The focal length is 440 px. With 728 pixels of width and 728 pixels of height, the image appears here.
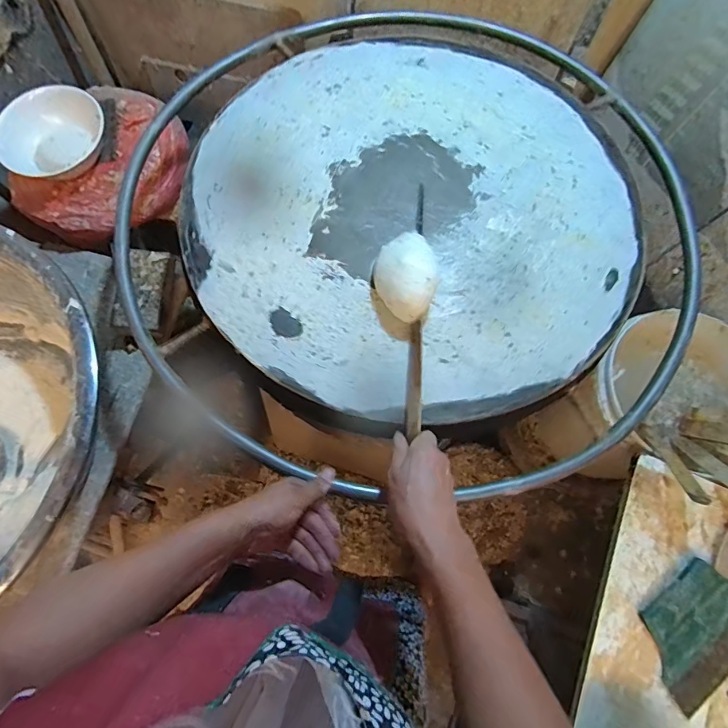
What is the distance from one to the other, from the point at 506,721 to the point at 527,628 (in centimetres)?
104.1

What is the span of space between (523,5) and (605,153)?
402 millimetres

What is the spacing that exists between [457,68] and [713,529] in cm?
80.9

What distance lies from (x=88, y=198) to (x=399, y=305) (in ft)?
2.050

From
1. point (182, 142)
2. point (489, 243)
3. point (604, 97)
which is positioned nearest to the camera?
point (489, 243)

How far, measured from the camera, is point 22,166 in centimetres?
76.6

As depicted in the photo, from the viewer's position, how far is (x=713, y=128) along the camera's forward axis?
0.772 meters

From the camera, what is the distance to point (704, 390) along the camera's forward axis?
0.839 meters

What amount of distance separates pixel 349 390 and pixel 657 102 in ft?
2.688

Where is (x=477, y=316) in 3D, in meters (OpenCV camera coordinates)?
(0.144, -0.061, 0.567)

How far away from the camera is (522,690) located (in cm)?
33.0

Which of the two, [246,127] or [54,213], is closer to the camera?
[246,127]

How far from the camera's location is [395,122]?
26.10 inches

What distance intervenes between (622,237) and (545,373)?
24.0 cm

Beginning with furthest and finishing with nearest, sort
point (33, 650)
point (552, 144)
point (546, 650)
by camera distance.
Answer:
point (546, 650) > point (552, 144) > point (33, 650)

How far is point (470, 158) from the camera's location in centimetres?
64.8

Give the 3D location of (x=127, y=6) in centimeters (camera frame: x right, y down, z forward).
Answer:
(-53.2, -80.5, 96.6)

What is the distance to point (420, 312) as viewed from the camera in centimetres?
52.9

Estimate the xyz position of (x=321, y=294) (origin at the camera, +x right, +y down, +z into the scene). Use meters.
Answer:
(-0.056, -0.090, 0.566)

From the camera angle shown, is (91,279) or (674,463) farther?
(91,279)

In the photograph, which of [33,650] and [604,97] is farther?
[604,97]

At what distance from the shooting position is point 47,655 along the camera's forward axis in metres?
0.314

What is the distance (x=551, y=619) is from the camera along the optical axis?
1.201 metres
